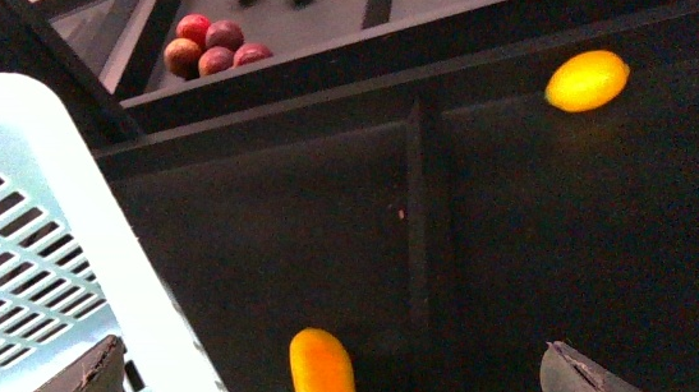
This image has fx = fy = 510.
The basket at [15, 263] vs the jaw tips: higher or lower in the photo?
Higher
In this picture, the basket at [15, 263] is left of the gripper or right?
Left
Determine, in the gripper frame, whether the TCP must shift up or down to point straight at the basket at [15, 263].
Down
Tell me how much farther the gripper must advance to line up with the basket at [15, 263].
About 15.9 centimeters
